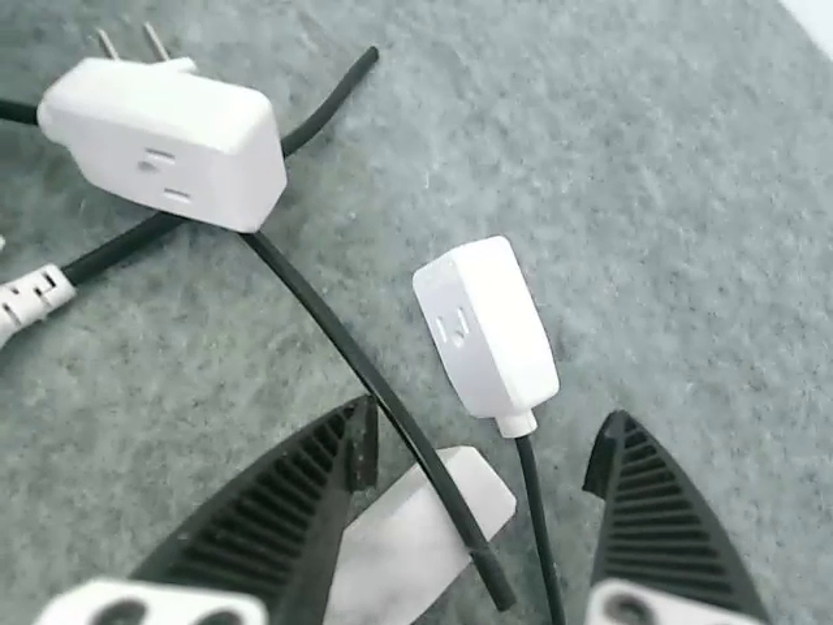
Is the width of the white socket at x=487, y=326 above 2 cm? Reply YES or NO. YES
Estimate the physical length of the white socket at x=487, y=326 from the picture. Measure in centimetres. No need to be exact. 6 cm
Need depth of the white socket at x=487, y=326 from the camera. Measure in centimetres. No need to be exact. 16 cm
